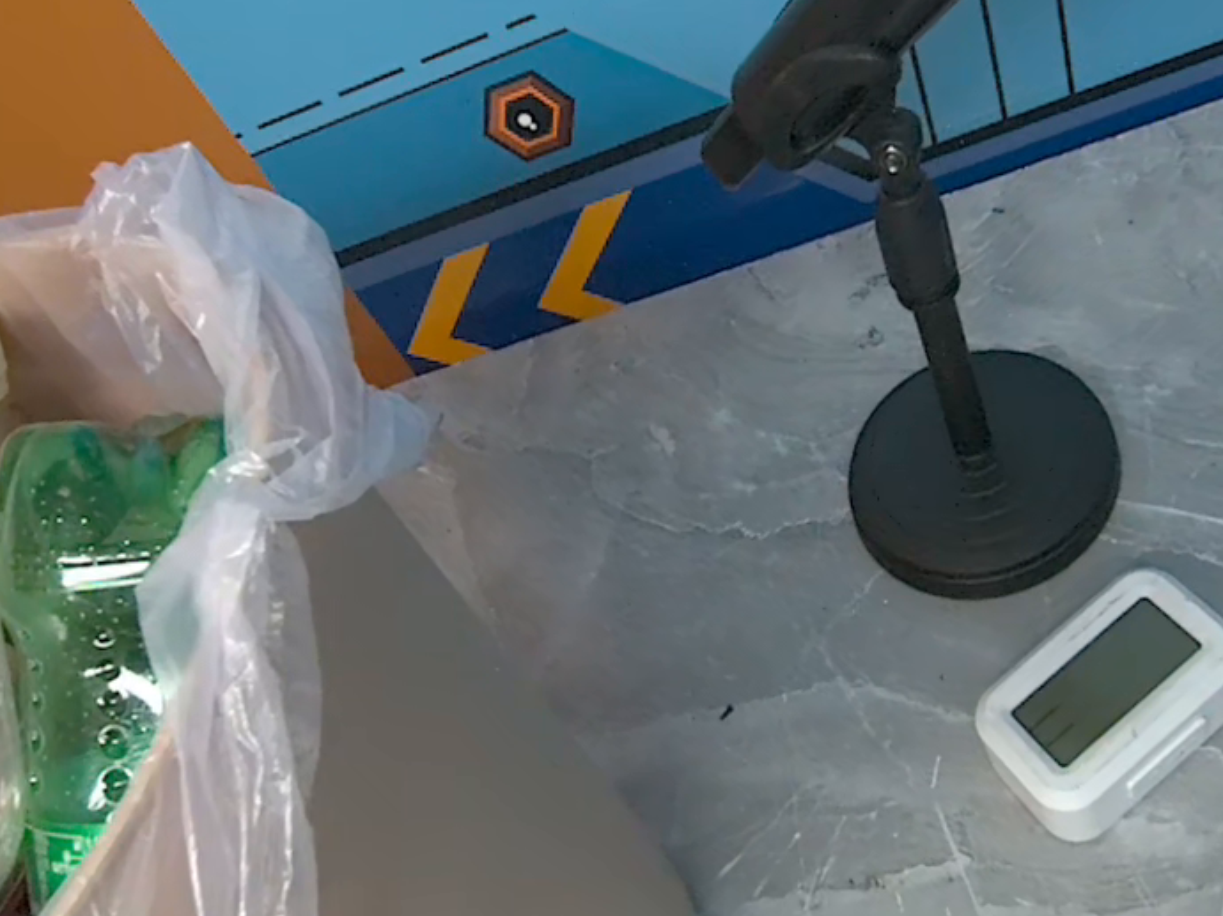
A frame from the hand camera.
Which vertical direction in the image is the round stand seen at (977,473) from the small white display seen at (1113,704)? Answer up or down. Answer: Up.
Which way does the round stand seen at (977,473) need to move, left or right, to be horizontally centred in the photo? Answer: Left.
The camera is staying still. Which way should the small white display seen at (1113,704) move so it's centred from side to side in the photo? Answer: Left.
